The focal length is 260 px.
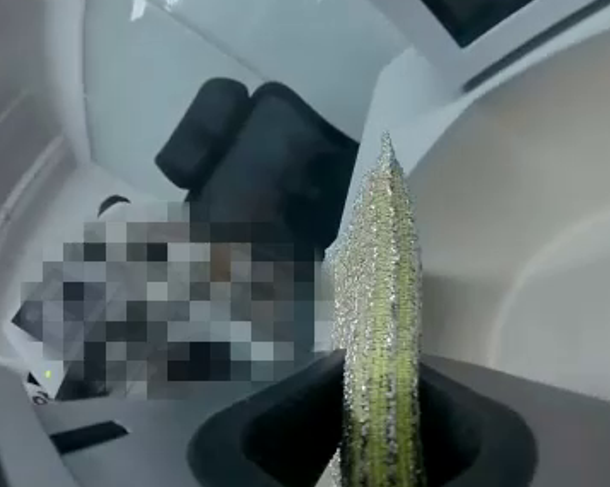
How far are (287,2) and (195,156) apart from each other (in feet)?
2.82

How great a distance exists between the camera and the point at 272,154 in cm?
74.5

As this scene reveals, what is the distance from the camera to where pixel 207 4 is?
987 mm

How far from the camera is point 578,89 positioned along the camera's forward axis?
0.263 ft

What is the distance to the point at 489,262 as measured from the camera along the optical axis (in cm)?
16.0

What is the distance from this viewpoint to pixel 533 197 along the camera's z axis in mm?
135

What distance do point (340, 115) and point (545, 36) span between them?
128.3 cm

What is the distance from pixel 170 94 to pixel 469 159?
1.96m

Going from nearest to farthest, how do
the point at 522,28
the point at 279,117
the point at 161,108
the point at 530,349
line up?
the point at 530,349 → the point at 522,28 → the point at 279,117 → the point at 161,108

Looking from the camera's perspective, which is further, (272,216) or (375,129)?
(272,216)

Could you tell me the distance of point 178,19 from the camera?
3.560 feet

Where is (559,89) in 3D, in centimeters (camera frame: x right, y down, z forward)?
(14.3, -9.0, 8.9)

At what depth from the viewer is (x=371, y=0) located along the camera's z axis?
8.27 inches

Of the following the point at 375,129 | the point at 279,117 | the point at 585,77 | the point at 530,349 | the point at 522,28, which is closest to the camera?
the point at 585,77

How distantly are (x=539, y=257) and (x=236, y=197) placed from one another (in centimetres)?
71.3

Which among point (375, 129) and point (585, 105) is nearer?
point (585, 105)

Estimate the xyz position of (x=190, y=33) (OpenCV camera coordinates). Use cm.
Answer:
(-67.6, -108.9, 114.3)

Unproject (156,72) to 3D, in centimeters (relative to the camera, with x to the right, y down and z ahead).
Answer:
(-99.6, -103.6, 141.1)

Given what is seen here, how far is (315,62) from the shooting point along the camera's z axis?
1123mm

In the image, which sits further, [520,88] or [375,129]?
[375,129]

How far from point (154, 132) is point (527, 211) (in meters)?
2.36

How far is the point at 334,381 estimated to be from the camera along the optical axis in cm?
8.6

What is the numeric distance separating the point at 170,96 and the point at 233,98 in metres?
1.23
